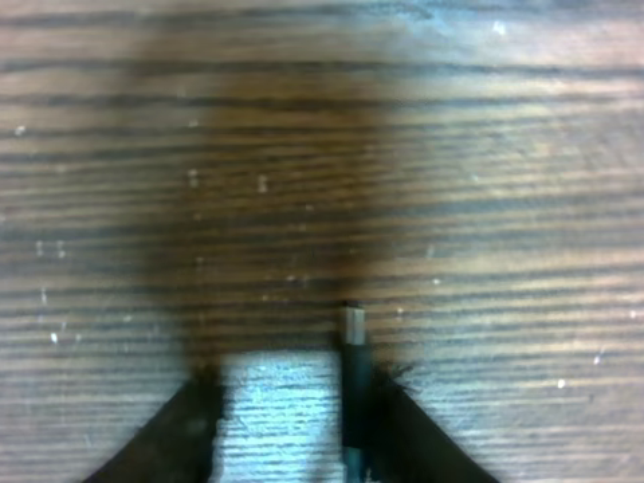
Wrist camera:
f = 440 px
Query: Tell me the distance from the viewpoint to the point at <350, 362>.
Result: The photo places the point at <350, 362> at a depth of 10 cm.
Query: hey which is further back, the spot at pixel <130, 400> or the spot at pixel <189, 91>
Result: Of the spot at pixel <130, 400> and the spot at pixel <189, 91>, the one sitting further away is the spot at pixel <130, 400>.
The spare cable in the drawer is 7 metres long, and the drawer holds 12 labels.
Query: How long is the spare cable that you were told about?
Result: The spare cable is 7 metres long.
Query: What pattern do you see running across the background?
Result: Dark, roughly horizontal streaks run across it.
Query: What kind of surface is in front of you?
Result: A brown wood-grain surface
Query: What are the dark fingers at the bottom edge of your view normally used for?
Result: They are normally used for gripping and holding objects.
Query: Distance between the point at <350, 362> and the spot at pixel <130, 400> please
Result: Going straight from the point at <350, 362> to the spot at pixel <130, 400> covers 5 cm.
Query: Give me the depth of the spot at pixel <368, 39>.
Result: The photo places the spot at pixel <368, 39> at a depth of 7 cm.
